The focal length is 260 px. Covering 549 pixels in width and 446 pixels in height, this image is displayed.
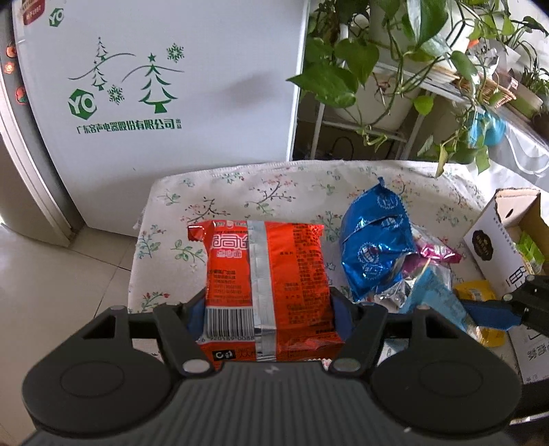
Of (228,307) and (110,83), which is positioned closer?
(228,307)

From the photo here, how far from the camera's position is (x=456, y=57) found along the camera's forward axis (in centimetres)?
20.0

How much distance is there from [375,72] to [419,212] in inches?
7.75

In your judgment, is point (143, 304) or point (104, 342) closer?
point (104, 342)

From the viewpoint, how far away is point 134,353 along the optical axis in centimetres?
6.0

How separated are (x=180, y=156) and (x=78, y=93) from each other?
217 millimetres

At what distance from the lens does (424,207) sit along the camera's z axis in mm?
317

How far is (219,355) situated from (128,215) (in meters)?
0.494

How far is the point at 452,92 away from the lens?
26.9 cm

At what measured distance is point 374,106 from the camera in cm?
52.2

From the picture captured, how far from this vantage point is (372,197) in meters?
0.205

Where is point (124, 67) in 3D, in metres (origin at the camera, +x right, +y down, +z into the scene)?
(-0.197, -0.218, 0.249)

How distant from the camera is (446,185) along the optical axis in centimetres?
36.3

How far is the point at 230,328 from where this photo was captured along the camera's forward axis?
11.5 centimetres

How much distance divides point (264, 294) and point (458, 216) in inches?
13.46

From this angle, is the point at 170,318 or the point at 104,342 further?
the point at 170,318

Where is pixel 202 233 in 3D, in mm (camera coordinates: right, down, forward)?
(-41, 2, 148)
